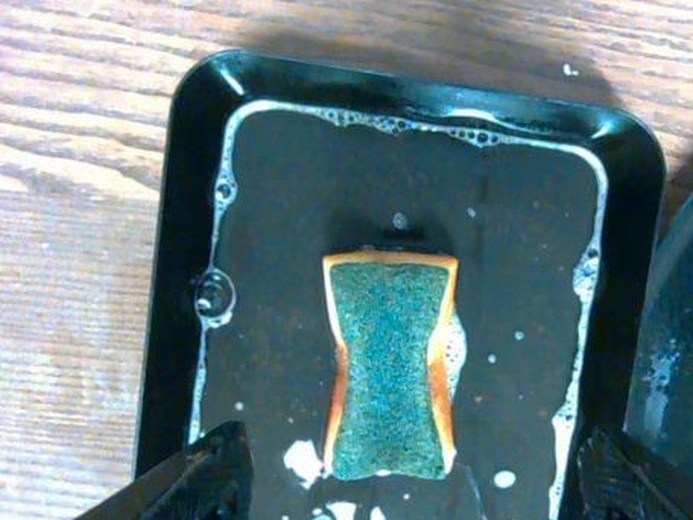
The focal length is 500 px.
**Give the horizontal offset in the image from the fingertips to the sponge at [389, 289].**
left by 1.0 cm

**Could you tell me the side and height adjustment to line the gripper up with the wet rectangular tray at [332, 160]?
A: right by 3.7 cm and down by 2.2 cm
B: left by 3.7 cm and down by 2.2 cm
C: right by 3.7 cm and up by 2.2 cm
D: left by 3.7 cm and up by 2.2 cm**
D

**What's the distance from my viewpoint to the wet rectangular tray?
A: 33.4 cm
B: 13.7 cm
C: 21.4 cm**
C

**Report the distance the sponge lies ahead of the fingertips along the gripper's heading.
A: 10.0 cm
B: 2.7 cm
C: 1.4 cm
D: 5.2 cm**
A

